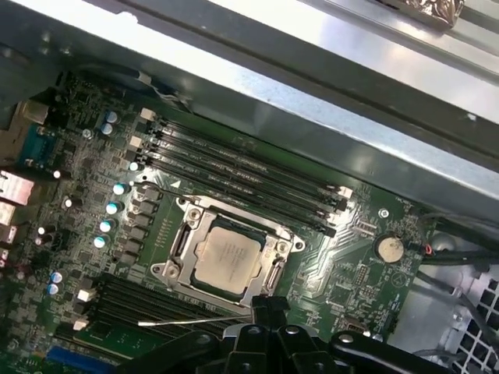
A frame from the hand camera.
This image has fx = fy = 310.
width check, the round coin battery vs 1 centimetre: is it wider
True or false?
True.
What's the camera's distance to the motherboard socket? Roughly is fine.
23 centimetres.
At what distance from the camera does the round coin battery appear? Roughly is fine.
24 centimetres.
